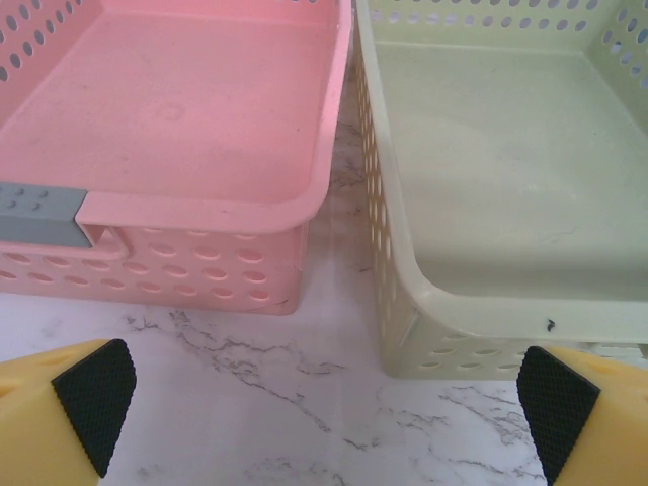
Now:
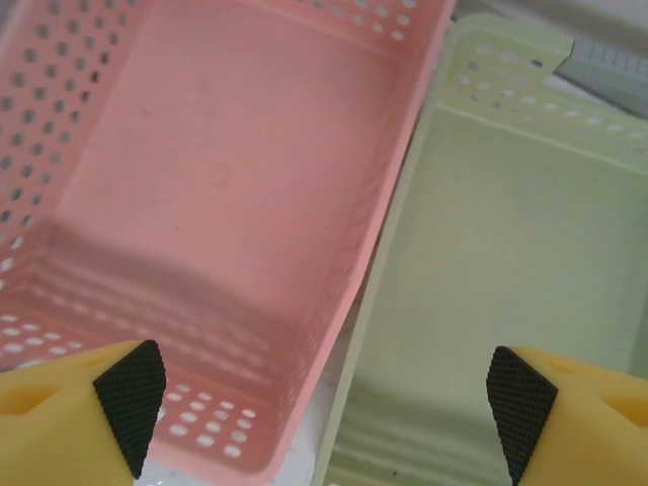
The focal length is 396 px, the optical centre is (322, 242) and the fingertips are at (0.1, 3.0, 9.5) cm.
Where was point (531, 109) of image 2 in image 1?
[454, 26]
